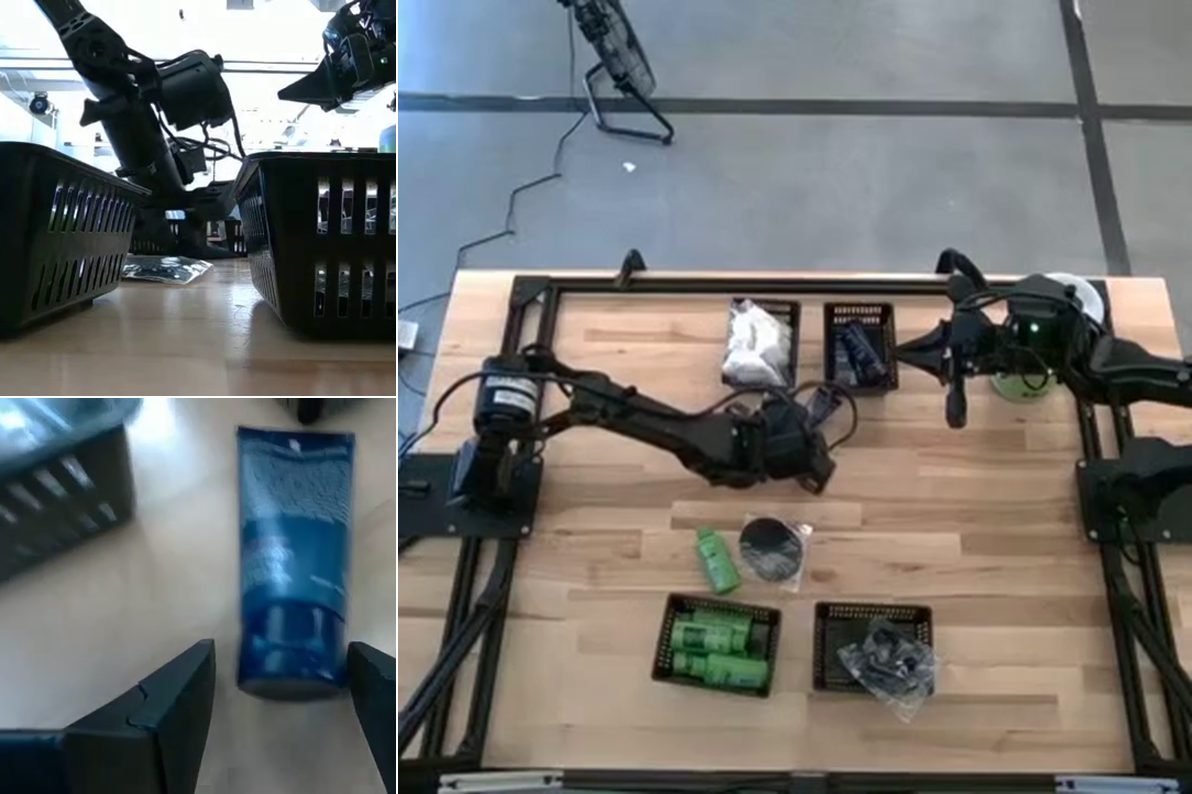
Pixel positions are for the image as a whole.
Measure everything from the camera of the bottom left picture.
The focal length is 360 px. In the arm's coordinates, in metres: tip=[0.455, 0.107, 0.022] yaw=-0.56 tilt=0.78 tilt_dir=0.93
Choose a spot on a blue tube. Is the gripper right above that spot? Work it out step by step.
Blue tube: pixel (292, 562)
Going straight down, the gripper lands at: (280, 661)
Error right in the image ≈ 0.000 m
Error up in the image ≈ 0.020 m
Image right, in the arm's axes = (cos(yaw), sin(yaw)) = (cos(-0.56), sin(-0.56)) = (0.847, -0.531)
Image up, in the arm's axes = (-sin(yaw), cos(yaw)) = (0.531, 0.847)
Move = error right × image right + error up × image up = 0.000 × (0.847, -0.531) + 0.020 × (0.531, 0.847) = (0.011, 0.017) m
New position = tip + move = (0.455, 0.107) + (0.011, 0.017) = (0.466, 0.124) m
Length of the move = √(0.011² + 0.017²) = 0.02025 m
Lined up (within 0.02 m)? 0.02025 ≥ 0.02, so no
